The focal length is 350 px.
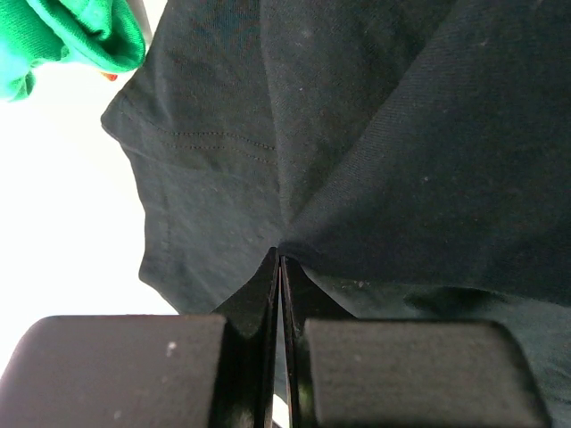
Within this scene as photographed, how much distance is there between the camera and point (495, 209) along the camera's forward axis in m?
0.094

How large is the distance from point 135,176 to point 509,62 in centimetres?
21.0

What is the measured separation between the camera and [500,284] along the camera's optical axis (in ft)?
0.339

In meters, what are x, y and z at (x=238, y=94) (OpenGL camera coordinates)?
(-0.018, 0.046, -0.131)

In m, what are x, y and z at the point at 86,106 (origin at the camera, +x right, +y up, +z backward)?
(-0.128, 0.070, -0.221)

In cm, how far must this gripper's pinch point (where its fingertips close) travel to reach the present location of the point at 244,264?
5.7

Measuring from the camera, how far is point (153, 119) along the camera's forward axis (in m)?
0.154

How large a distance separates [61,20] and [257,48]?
72 mm

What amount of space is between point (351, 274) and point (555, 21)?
0.301 ft

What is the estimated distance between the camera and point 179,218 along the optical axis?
0.721 feet

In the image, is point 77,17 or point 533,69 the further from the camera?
point 77,17

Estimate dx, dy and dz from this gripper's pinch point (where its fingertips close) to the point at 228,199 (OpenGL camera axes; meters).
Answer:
(-0.025, 0.027, -0.026)

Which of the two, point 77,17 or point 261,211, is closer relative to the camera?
point 77,17

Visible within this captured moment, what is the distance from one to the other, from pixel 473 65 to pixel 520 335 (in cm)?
8.5

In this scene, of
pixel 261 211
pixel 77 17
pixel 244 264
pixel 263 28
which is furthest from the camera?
pixel 244 264

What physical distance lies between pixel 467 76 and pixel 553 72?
0.053 feet

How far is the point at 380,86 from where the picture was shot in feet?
0.321

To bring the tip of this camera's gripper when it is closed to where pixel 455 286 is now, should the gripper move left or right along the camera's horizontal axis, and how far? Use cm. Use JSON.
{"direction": "right", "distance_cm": 5.8}

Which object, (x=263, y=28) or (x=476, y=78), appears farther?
(x=263, y=28)

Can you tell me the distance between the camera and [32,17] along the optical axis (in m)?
0.126

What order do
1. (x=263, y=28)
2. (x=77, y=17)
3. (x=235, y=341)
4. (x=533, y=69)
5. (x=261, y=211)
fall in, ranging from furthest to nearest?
(x=261, y=211) → (x=77, y=17) → (x=263, y=28) → (x=533, y=69) → (x=235, y=341)

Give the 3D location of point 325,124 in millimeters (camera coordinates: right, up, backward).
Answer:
(12, 29, -111)

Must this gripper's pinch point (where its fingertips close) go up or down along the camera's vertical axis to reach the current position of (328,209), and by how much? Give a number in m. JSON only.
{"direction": "up", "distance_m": 0.020}

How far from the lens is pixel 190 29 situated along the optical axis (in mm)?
123

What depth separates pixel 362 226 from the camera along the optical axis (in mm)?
117

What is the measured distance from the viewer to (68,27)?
12.5 centimetres
